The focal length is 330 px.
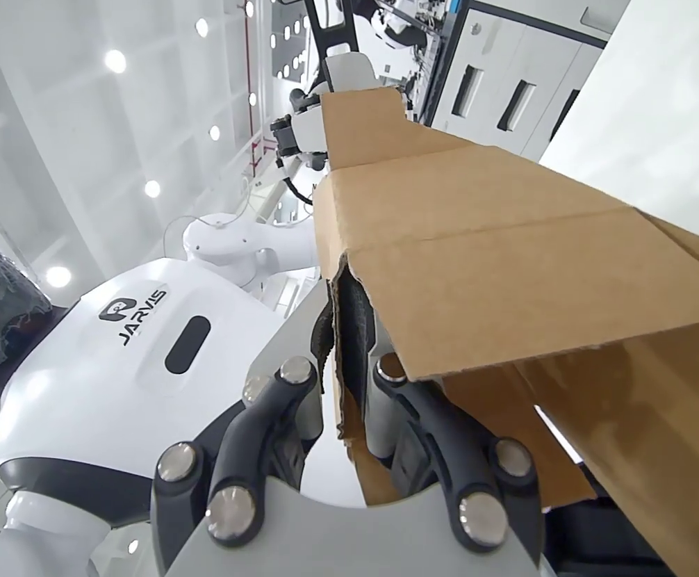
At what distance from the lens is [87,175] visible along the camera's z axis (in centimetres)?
346.4

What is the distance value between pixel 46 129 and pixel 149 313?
3977 millimetres

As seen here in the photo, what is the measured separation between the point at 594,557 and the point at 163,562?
830mm

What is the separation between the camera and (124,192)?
12.838 ft

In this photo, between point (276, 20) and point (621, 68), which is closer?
point (621, 68)

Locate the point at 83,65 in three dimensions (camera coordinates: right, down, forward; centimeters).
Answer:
(-258.9, -215.1, 314.0)

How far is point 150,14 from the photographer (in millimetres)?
3652

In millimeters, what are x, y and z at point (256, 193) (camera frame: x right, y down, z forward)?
(-1747, -1708, 6154)

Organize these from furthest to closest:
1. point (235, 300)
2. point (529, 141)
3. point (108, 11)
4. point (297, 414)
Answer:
1. point (108, 11)
2. point (529, 141)
3. point (235, 300)
4. point (297, 414)

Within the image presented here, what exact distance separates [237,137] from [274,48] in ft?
5.343

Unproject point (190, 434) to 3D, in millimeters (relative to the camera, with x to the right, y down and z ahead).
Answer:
(-151, 138, 315)

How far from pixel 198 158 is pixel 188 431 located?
5448 mm

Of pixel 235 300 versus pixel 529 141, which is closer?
pixel 235 300

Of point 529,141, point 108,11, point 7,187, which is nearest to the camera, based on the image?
point 529,141

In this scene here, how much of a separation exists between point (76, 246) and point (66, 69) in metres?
1.716

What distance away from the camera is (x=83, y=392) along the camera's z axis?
0.986ft

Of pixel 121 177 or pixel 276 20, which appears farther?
pixel 276 20

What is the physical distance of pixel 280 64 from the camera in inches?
224.10

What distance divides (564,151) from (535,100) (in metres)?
0.346

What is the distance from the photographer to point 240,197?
238.80 inches

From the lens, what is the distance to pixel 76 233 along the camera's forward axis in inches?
137.81

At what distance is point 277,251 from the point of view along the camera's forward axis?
0.561 meters

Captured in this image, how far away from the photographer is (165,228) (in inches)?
179.25
